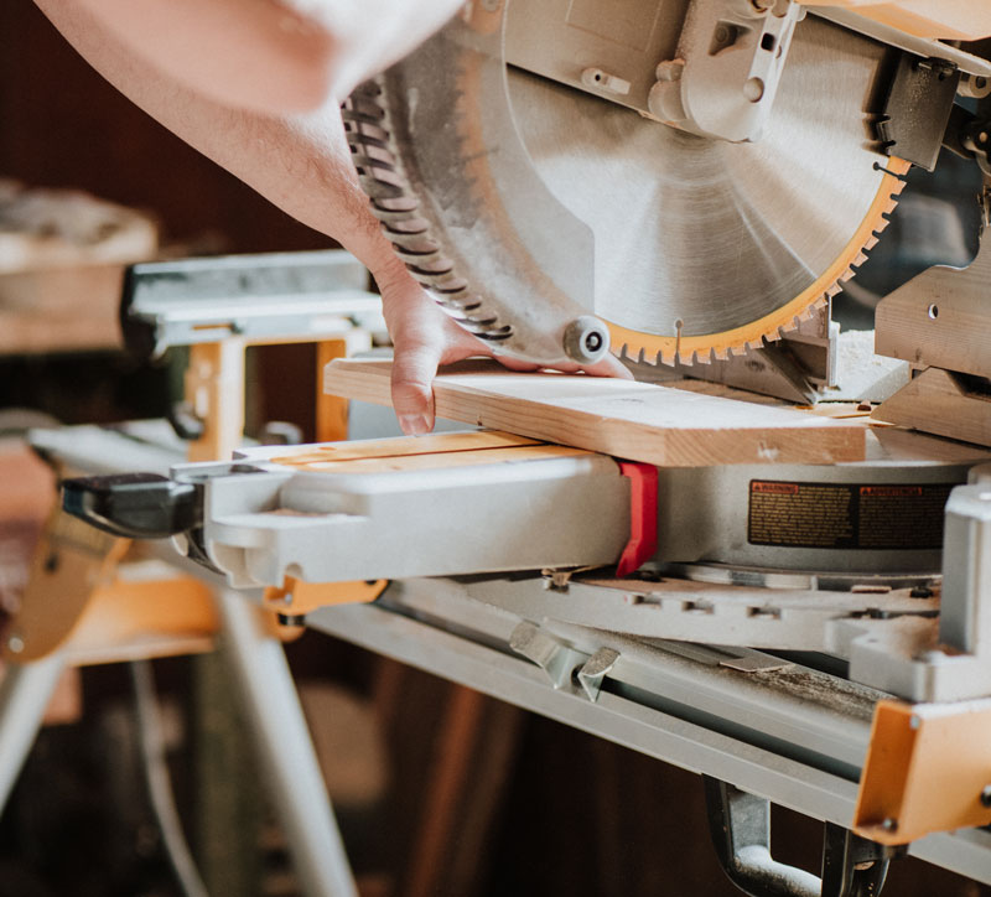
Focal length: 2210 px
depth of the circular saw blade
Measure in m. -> 1.42 metres
